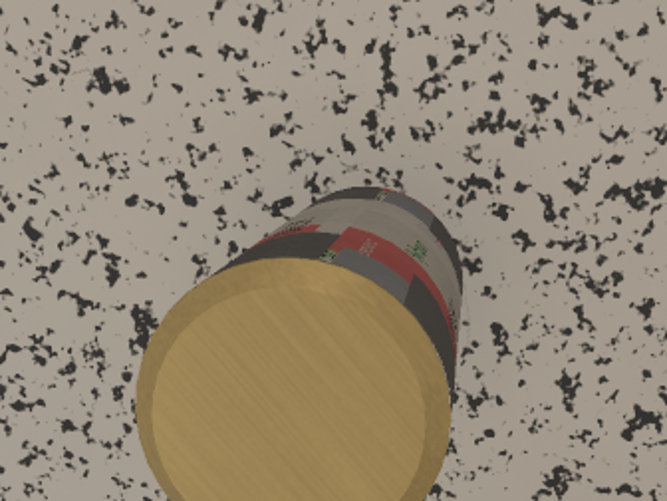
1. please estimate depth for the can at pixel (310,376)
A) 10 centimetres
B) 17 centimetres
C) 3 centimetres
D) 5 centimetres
B) 17 centimetres
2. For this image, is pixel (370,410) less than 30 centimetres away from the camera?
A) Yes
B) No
A) Yes
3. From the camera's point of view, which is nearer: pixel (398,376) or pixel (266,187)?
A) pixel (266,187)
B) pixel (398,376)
B) pixel (398,376)
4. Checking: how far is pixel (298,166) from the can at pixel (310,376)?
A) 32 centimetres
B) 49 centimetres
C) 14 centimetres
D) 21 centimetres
C) 14 centimetres
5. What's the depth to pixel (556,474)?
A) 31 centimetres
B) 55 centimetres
A) 31 centimetres
